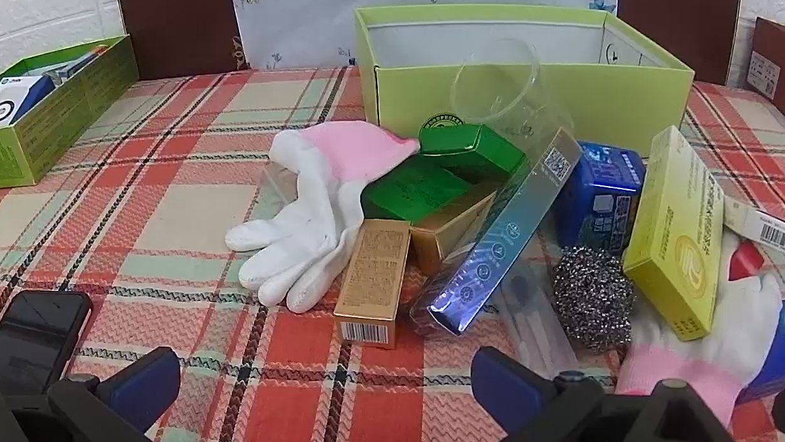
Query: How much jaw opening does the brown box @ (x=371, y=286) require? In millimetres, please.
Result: 30
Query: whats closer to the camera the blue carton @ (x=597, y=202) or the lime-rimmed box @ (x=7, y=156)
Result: blue carton
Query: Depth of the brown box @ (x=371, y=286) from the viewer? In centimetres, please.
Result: 24.3
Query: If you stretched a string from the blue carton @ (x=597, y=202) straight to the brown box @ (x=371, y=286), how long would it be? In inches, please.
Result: 5.7
